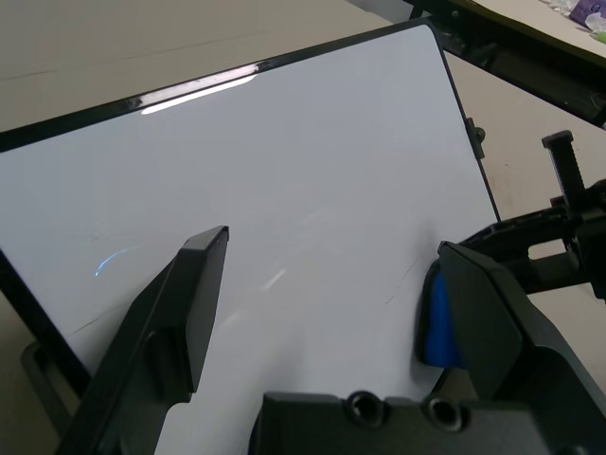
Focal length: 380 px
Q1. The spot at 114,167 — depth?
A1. 4 in

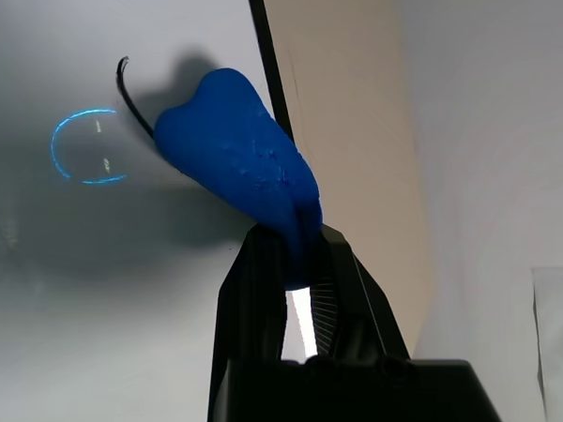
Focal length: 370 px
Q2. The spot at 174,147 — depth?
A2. 5 in

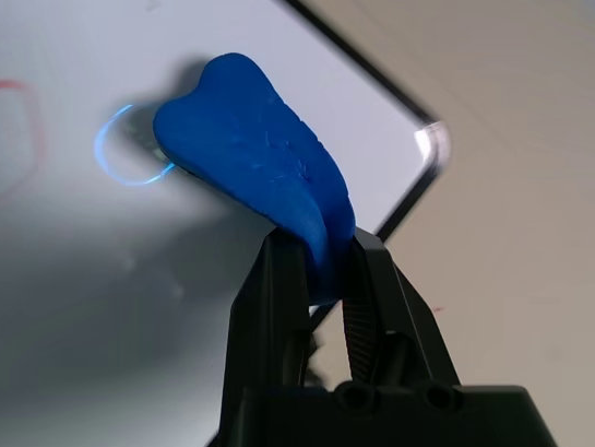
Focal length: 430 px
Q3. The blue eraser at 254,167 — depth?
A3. 5 in

